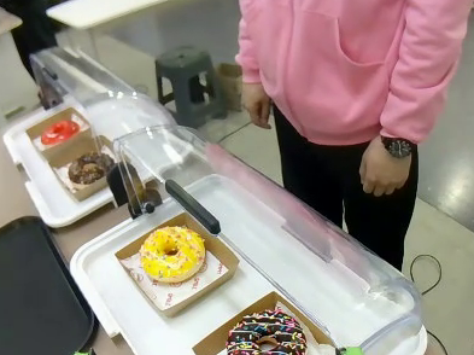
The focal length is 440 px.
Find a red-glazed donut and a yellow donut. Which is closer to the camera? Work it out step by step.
Red-glazed donut: pixel (58, 133), depth ~ 94.8 cm
Yellow donut: pixel (174, 249), depth ~ 62.9 cm
Comparison: 62.9 < 94.8
Answer: yellow donut
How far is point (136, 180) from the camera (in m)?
0.633
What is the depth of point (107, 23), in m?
1.509
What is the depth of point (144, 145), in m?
0.587
